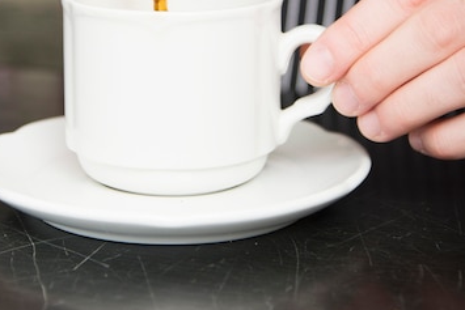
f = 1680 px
Does the cup handle at 305,101 fit in 10 millimetres of space side to side?
no

Determine the distance from the cup handle at 305,101 to the white saucer at 168,220.
About 97 millimetres, straight-line.

From the image, estimate how long the cup handle at 305,101 really is.
45 millimetres.

